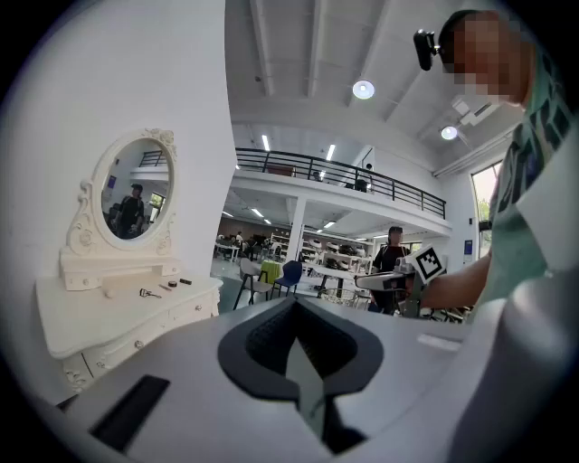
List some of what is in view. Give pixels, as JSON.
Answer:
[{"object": "table", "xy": [109, 316]}]

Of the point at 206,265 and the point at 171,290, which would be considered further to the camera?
the point at 206,265

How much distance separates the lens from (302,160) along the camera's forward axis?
3.62 m

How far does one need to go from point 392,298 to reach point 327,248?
10.730 ft

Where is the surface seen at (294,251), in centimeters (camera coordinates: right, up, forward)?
(5.3, -53.4, 320.5)

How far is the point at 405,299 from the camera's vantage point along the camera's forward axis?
226 mm

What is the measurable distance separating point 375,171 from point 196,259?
5.00 meters

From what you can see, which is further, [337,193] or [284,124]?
[284,124]

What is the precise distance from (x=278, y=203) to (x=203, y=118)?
12.158 feet

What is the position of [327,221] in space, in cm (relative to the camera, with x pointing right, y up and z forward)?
(135.2, 31.4, 508.1)

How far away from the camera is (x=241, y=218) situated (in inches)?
240.04

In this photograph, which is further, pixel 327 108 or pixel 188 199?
pixel 327 108

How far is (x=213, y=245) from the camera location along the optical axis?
1450 mm

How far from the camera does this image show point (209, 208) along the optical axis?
1224 mm

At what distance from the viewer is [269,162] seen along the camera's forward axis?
137.98 inches

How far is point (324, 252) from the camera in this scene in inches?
130.62

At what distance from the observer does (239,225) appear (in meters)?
6.07

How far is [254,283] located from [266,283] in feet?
0.69
